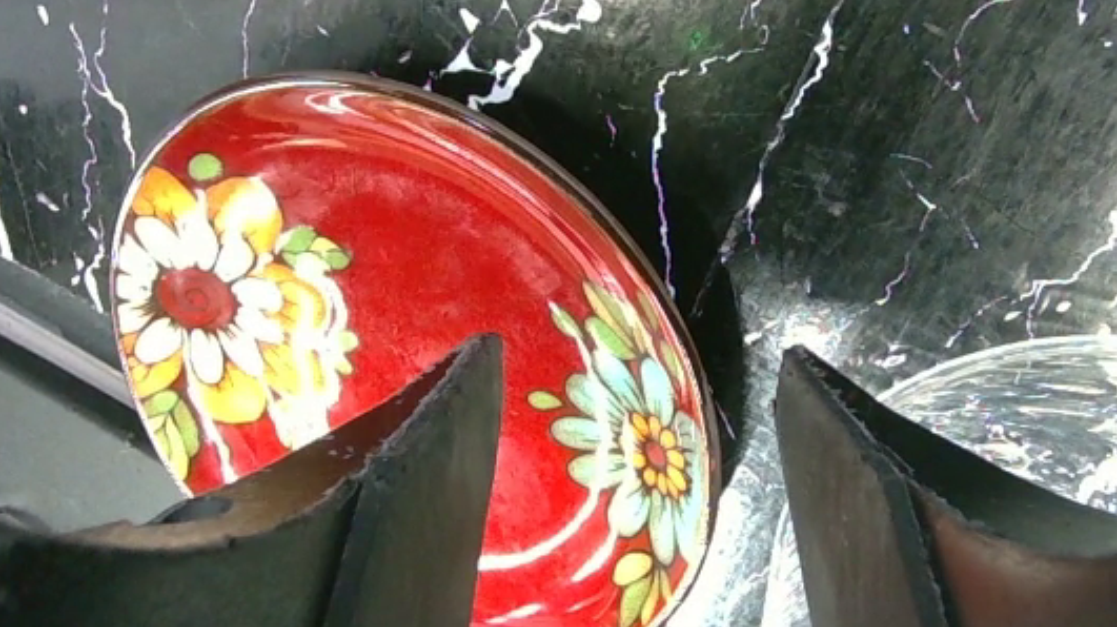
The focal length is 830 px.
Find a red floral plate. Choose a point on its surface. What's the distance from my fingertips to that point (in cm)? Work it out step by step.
Where the fingertips would meet: pixel (631, 360), depth: about 14.9 cm
Red floral plate: pixel (327, 228), depth: about 19.0 cm
Ahead = object depth - fingertip depth = 19.0 - 14.9 = 4.1 cm
Right of the fingertips: about -7.1 cm
Down from the fingertips: about -2.5 cm
Straight-line distance = sqrt(ahead^2 + right^2 + down^2) = sqrt(4.1^2 + (-7.1)^2 + (-2.5)^2) = 8.6 cm
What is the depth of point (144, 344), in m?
0.21
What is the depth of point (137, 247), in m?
0.20
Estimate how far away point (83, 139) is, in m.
0.21
